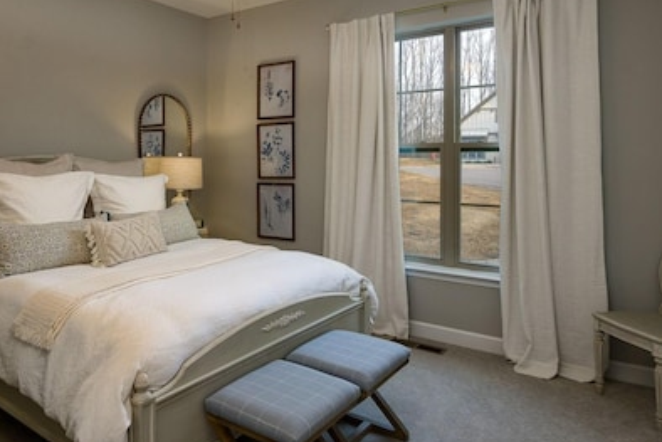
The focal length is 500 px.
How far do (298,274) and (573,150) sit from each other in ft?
6.24

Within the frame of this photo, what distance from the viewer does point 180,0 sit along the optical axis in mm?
4053

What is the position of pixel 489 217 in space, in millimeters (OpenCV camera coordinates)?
(1096, -39, 3811)

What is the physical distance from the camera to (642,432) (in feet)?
9.20

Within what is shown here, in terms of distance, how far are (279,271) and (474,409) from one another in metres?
1.30

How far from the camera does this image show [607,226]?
3.33m

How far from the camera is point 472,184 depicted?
3836 millimetres

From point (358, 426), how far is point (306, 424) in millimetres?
919

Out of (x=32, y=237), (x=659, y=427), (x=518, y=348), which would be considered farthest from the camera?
(x=518, y=348)

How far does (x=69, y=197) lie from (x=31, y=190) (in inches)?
9.2

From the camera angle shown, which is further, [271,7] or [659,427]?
[271,7]

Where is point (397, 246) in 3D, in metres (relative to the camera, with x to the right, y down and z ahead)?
(0.46, 0.17, 3.86)

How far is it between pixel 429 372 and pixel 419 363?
0.43 ft

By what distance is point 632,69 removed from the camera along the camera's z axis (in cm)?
318

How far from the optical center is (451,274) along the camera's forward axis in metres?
3.82

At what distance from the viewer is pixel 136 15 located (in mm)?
3895

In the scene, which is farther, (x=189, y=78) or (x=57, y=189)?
(x=189, y=78)

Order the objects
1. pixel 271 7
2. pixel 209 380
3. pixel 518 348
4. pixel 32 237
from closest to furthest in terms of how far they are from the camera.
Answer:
pixel 209 380 → pixel 32 237 → pixel 518 348 → pixel 271 7

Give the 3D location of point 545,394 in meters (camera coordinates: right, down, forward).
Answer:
(1.18, 0.96, 3.17)

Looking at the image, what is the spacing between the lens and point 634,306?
3330 mm

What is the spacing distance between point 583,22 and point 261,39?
96.9 inches

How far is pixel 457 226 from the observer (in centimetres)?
390

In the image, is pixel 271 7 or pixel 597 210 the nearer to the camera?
pixel 597 210
